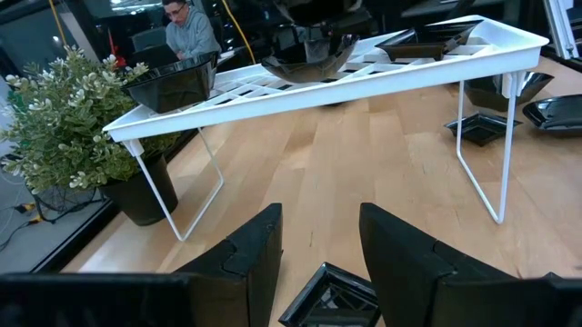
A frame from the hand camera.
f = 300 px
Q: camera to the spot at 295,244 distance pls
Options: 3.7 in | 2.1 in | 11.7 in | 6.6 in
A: 11.7 in
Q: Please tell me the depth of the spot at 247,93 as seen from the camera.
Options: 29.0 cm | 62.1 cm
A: 29.0 cm
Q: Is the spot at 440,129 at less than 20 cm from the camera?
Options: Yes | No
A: No
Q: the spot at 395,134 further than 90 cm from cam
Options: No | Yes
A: No
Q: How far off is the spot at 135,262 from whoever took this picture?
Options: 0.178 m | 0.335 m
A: 0.335 m
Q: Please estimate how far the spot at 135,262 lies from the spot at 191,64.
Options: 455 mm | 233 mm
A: 233 mm
